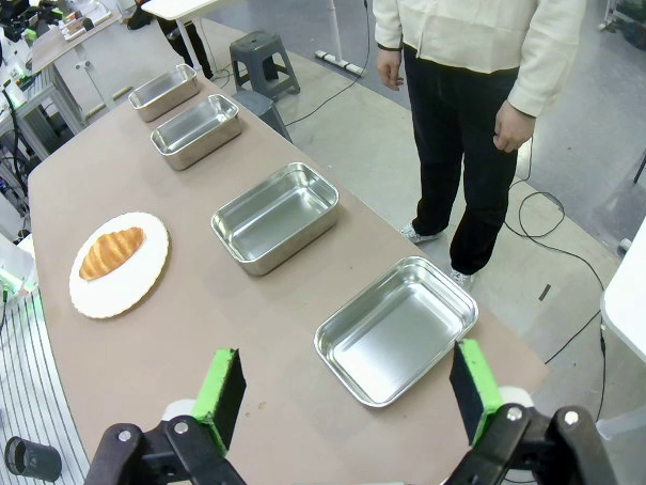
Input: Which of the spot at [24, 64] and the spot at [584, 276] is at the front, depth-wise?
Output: the spot at [584, 276]
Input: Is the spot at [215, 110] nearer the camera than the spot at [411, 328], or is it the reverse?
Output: the spot at [411, 328]
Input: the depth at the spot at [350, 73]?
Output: 8ft
